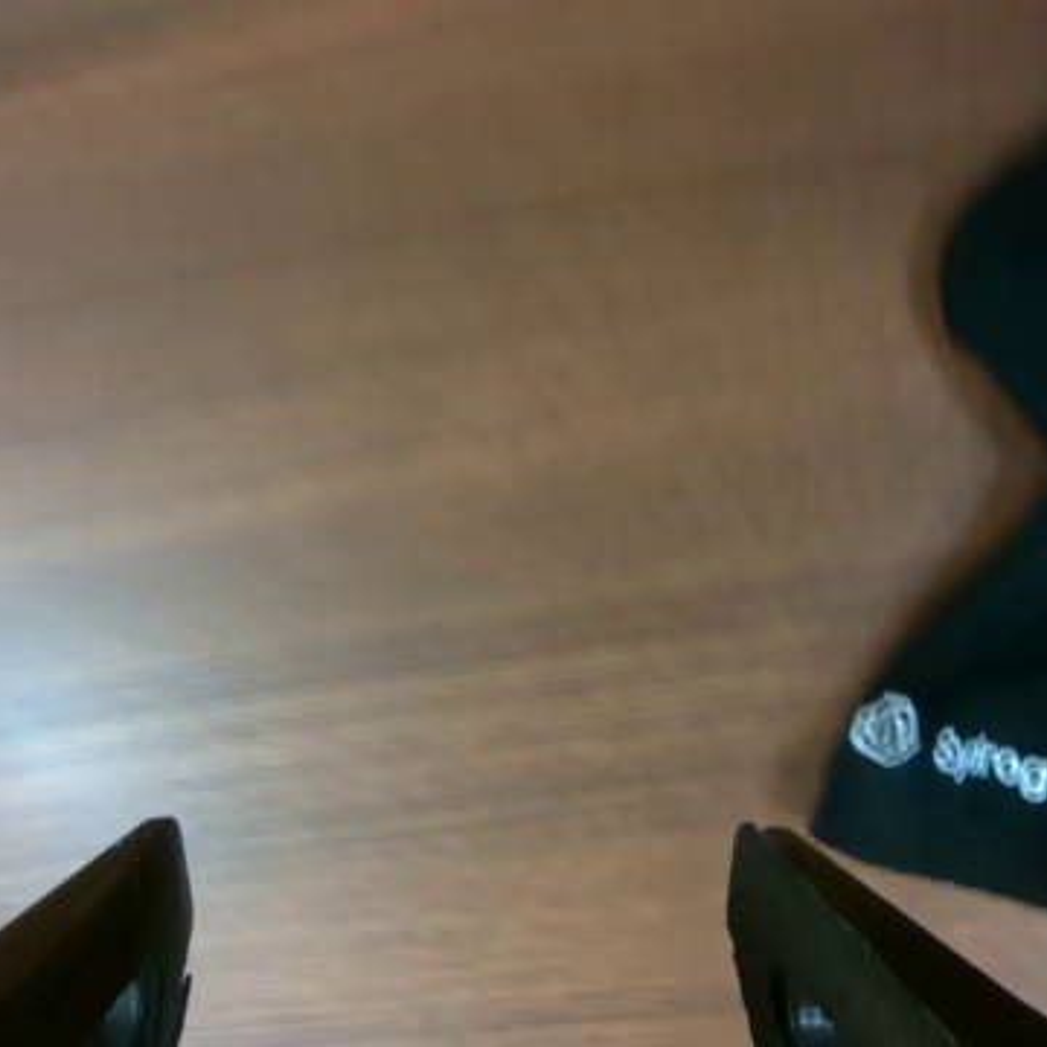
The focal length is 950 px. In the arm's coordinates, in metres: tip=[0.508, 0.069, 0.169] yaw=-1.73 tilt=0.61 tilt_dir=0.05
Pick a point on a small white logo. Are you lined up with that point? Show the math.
Small white logo: pixel (885, 728)
Where the gripper would land if lowered vertically: (574, 747)
Gap right in the picture ≈ 0.079 m
Gap up in the picture ≈ 0.007 m
Picture right, in the arm's axes = (cos(yaw), sin(yaw)) = (cos(-1.73), sin(-1.73)) = (-0.159, -0.987)
Picture up, in the arm's axes = (-sin(yaw), cos(yaw)) = (0.987, -0.159)
Move = gap right × picture right + gap up × picture up = 0.079 × (-0.159, -0.987) + 0.007 × (0.987, -0.159) = (-0.006, -0.079) m
New position = tip + move = (0.508, 0.069) + (-0.006, -0.079) = (0.502, -0.010) m
Distance to move = √((-0.006)² + (-0.079)²) = 0.079 m
Lined up (within 0.02 m)? 0.079 ≥ 0.02, so no
